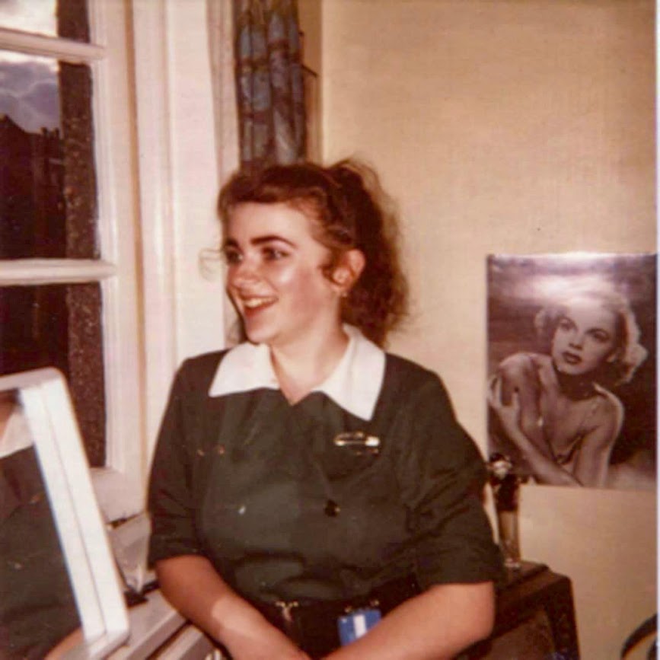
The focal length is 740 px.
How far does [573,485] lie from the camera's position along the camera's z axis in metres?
2.02

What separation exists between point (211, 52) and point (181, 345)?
618 millimetres

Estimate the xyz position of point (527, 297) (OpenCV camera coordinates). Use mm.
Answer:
(533, -88, 1999)

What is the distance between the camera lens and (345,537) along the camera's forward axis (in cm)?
114

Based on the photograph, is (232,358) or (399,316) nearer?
(232,358)

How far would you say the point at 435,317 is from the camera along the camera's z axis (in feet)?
6.85

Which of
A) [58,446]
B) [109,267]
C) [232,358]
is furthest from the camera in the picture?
[109,267]

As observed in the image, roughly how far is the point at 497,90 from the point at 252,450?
4.20ft

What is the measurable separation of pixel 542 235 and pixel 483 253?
16 centimetres

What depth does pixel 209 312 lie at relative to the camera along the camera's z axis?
5.24 feet

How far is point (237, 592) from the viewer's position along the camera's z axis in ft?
3.91

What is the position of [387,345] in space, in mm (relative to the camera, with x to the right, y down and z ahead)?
(164, 45, 2109)

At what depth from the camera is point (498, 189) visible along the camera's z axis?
201cm

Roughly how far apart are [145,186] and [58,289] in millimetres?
291

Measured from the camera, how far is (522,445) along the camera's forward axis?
2.04 m

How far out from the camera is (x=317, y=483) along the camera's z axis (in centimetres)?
116

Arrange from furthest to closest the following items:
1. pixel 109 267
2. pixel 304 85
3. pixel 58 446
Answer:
pixel 304 85
pixel 109 267
pixel 58 446

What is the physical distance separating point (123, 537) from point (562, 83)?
1.53 m

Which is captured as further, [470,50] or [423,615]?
[470,50]

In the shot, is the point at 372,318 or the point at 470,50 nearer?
the point at 372,318

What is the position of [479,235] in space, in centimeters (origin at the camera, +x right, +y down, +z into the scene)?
(41, -26, 203)

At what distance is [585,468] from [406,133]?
104cm

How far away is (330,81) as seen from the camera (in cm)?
211
